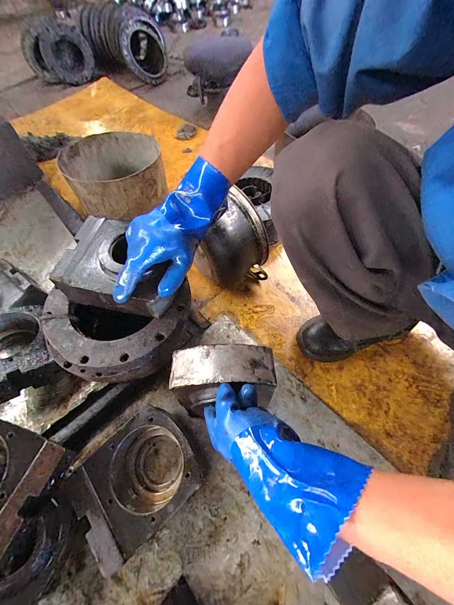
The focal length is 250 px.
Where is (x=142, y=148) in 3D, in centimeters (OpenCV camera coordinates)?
(-29.1, -53.1, 85.9)

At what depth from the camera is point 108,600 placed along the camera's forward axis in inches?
15.40

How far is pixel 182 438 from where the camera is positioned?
1.384 feet

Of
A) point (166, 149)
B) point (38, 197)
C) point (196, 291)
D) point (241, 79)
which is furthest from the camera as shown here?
point (166, 149)

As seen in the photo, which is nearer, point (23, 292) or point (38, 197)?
point (23, 292)

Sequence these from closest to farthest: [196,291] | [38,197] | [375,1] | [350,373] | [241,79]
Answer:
[375,1]
[241,79]
[350,373]
[196,291]
[38,197]

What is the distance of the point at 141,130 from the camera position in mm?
1298

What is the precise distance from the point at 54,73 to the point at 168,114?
833 millimetres

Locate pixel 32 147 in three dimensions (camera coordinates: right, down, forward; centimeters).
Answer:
(-81.7, -65.5, 105.0)

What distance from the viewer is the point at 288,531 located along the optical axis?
0.21 meters

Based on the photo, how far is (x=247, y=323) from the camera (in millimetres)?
610

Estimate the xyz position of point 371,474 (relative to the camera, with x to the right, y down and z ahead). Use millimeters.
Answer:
(137, 163, 236)

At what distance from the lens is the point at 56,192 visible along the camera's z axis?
93.5cm

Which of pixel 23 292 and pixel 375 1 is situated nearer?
pixel 375 1

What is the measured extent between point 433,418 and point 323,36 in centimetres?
62.8

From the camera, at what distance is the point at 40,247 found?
75.2 centimetres

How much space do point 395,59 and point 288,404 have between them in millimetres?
509

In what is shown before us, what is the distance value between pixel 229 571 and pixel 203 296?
0.52 m

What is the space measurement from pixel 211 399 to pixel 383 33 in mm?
419

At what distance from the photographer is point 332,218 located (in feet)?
0.84

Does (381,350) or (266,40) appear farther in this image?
(381,350)

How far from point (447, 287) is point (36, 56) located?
2.23 metres

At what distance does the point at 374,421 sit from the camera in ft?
1.61
